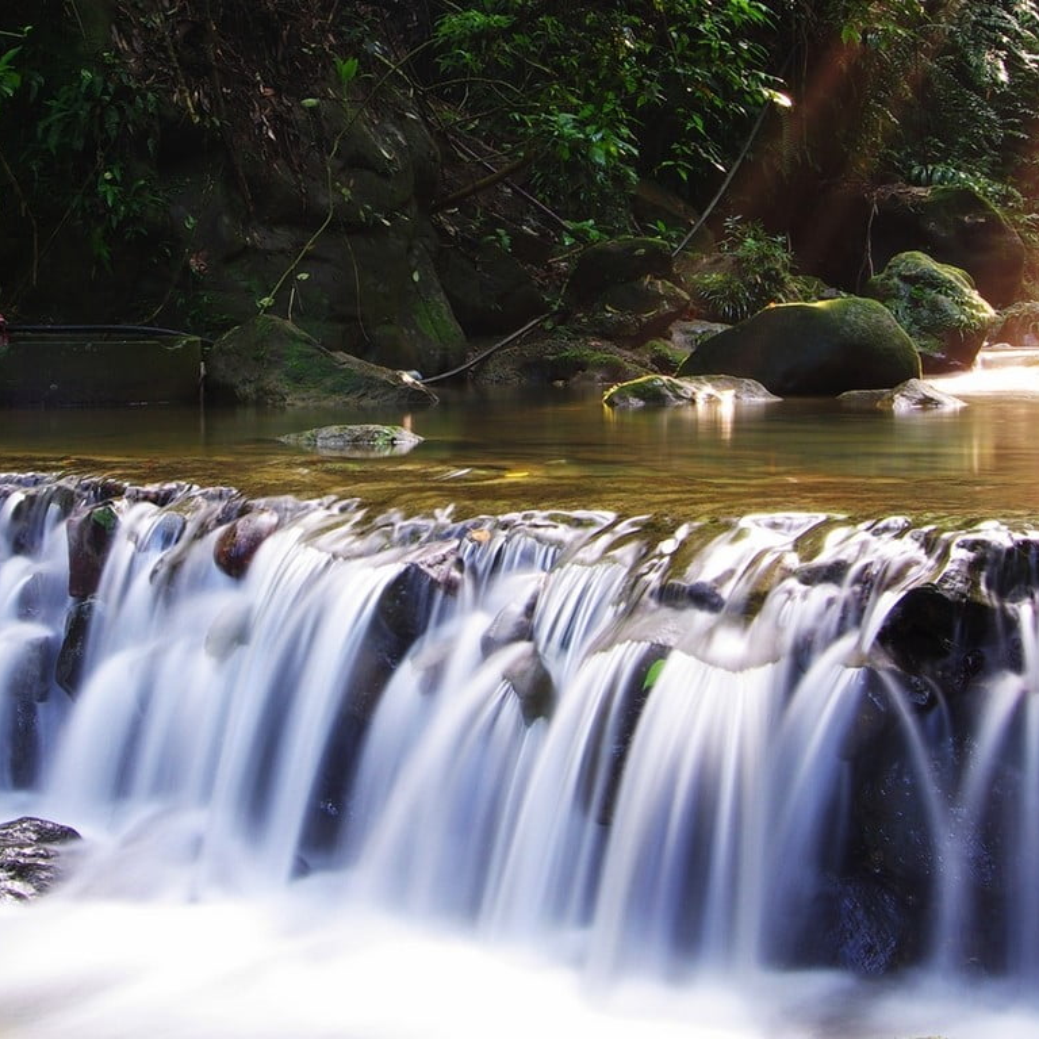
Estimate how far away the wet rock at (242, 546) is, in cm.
484.4
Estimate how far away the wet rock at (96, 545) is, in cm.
511.7
